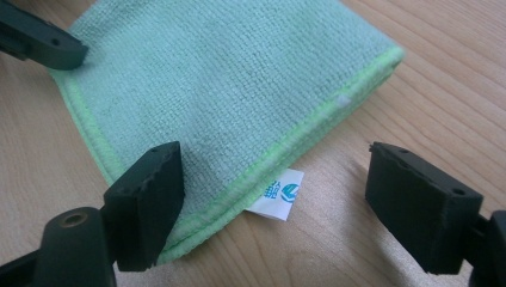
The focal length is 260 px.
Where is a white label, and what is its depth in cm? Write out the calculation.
Position in the image: (281, 193)
Opposite edges: (265, 216), (284, 171)
Size in the image = √((284 − 265)² + (216 − 171)²) = 49 px
True size ≈ 1.7 cm
Distance = focal length × true size / size in the image = 260 × 1.7 / 49 = 9.0 cm
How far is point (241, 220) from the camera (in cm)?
10.3
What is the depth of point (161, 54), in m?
0.107
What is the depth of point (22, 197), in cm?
11.2
